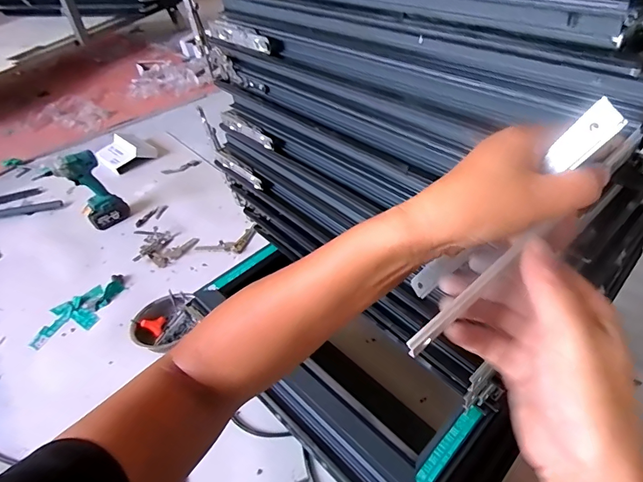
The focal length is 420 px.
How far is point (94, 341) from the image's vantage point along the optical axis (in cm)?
119.6

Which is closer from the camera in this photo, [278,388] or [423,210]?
[423,210]

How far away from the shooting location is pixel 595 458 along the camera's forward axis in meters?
0.176

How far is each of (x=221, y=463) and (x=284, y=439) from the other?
0.411ft

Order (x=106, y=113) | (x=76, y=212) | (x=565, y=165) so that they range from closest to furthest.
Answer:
(x=565, y=165)
(x=76, y=212)
(x=106, y=113)

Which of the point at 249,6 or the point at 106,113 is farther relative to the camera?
the point at 106,113

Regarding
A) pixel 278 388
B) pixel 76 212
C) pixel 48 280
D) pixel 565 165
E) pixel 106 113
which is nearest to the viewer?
pixel 565 165

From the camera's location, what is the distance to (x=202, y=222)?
4.748 ft

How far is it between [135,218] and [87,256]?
20.3cm

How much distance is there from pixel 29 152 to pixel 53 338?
158.0cm

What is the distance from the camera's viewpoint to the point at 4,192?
1844 mm

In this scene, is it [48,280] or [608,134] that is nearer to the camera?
[608,134]

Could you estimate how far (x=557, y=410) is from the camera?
190mm

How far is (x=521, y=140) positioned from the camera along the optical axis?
0.777ft

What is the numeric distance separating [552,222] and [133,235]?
4.772 ft

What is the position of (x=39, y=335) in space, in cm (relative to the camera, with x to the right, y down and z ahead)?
(-73.8, 24.9, 117.8)

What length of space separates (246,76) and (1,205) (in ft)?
5.250

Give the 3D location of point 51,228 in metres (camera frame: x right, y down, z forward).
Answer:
(-0.963, -0.045, 1.596)

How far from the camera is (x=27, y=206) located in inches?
67.27

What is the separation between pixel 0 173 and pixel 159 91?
0.905 meters

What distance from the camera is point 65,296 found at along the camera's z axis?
1.287 metres

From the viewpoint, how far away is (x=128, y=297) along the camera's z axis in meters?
1.266

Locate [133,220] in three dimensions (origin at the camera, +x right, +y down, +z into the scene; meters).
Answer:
(-0.652, -0.074, 1.530)
